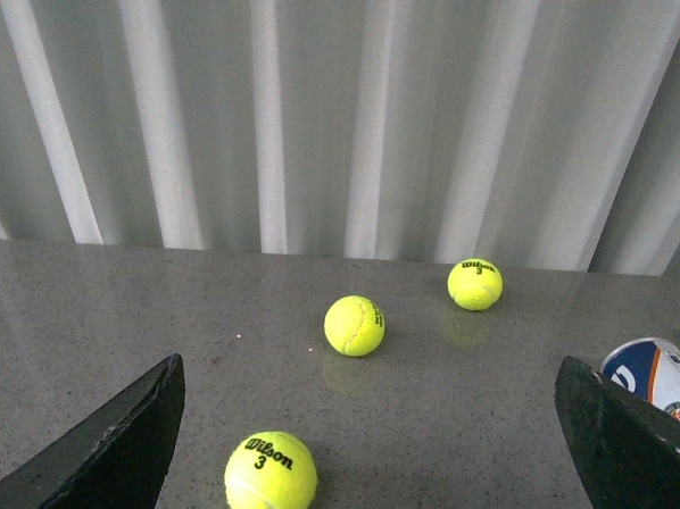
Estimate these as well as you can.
Operator: Estimate the left/right move needed to align the gripper with the tennis can at (x=647, y=366). [m]
Robot: right 0.234
Operator: How far should I advance the hand so its fingertips are level with the tennis can at (x=647, y=366), in m? Digits only.
Robot: 0.181
